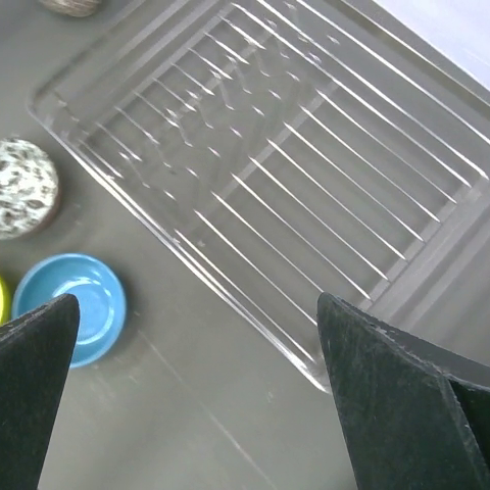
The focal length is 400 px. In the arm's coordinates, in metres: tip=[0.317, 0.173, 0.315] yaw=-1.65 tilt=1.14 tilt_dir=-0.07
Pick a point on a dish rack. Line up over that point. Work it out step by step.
Dish rack: pixel (294, 150)
Going straight down, the gripper lands at: (203, 339)
Gap right in the picture ≈ 0.109 m
Gap up in the picture ≈ 0.222 m
Picture right, in the arm's axes = (cos(yaw), sin(yaw)) = (cos(-1.65), sin(-1.65)) = (-0.079, -0.997)
Picture up, in the arm's axes = (-sin(yaw), cos(yaw)) = (0.997, -0.079)
Move = gap right · picture right + gap up · picture up = 0.109 · (-0.079, -0.997) + 0.222 · (0.997, -0.079) = (0.213, -0.126) m
Target = tip + move = (0.317, 0.173) + (0.213, -0.126) = (0.530, 0.047) m
Length of the move = √(0.213² + (-0.126)²) = 0.247 m
Lined up before moving (within 0.02 m)? 0.247 ≥ 0.02, so no
